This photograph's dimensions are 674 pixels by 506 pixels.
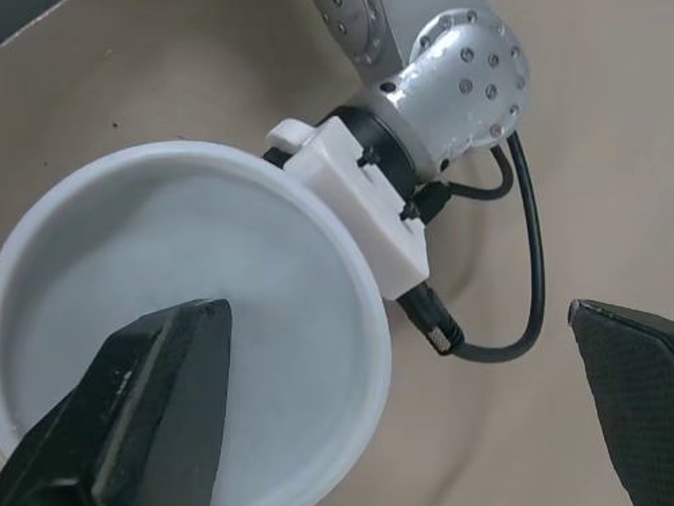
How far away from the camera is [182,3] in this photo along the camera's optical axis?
24.0 cm

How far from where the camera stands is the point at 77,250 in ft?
0.30

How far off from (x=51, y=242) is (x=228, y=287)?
0.03 meters

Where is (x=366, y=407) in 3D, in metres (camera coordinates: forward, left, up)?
(0.099, -0.006, -0.029)

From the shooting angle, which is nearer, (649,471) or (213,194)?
(649,471)

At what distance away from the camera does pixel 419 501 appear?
243 mm

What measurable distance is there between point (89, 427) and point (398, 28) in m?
0.18

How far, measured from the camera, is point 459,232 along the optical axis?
0.898 feet

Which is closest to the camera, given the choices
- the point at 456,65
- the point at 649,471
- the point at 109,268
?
the point at 649,471

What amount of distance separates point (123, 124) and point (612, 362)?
206 millimetres

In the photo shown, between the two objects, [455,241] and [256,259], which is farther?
[455,241]

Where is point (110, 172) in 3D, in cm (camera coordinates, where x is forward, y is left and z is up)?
(8.7, 3.7, 1.3)

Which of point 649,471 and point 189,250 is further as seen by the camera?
point 189,250

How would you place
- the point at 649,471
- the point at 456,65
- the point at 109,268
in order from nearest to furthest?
1. the point at 649,471
2. the point at 109,268
3. the point at 456,65

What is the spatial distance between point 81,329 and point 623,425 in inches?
3.69

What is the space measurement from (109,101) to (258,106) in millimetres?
63

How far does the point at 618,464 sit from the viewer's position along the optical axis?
0.280ft

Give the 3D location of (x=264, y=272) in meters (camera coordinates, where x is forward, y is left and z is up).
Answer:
(0.101, 0.014, -0.004)

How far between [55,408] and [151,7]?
220 millimetres

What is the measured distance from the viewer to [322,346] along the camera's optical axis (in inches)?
3.97

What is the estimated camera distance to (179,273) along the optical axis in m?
0.10

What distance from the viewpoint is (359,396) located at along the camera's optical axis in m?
0.10

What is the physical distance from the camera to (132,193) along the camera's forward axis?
0.303ft
